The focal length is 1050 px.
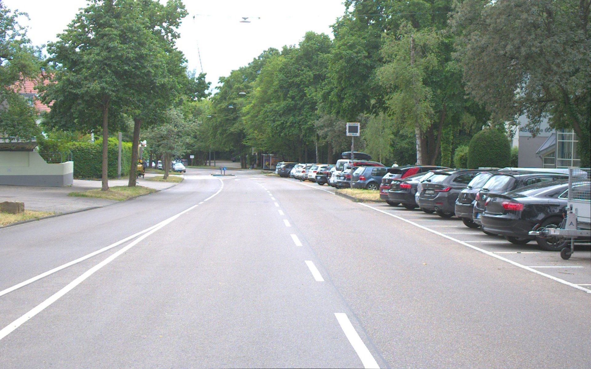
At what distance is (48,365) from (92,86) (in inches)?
1434

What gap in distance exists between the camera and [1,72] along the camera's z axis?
5319 cm

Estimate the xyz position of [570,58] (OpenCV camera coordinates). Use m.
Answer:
(7.82, -3.44, 29.79)

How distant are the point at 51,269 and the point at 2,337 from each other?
20.0 ft

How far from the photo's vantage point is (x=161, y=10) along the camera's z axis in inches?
2092

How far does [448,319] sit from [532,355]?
2031 mm

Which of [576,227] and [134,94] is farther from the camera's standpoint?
[134,94]

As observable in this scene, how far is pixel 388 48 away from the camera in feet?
185

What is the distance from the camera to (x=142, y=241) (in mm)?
20614

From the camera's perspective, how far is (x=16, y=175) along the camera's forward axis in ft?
179

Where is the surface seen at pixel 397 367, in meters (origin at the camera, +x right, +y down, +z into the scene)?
(0.81, 1.44, 8.22)

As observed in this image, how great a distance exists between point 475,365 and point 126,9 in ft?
128

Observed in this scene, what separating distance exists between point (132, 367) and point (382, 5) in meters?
50.9

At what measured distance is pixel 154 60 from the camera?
44.1m

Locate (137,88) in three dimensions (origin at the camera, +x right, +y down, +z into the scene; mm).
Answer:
(-6808, -4012, 45913)

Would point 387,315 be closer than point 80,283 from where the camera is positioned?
Yes

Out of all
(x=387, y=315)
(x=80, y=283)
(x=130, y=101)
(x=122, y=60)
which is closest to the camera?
(x=387, y=315)

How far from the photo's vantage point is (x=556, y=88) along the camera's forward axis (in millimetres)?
34937

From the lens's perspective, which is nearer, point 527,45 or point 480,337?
point 480,337

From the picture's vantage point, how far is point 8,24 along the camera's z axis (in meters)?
54.7

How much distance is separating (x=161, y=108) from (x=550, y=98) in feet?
72.8

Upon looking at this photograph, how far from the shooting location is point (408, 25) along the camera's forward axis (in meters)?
56.3

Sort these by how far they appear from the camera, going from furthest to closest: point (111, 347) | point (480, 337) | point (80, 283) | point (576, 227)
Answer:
point (576, 227), point (80, 283), point (480, 337), point (111, 347)
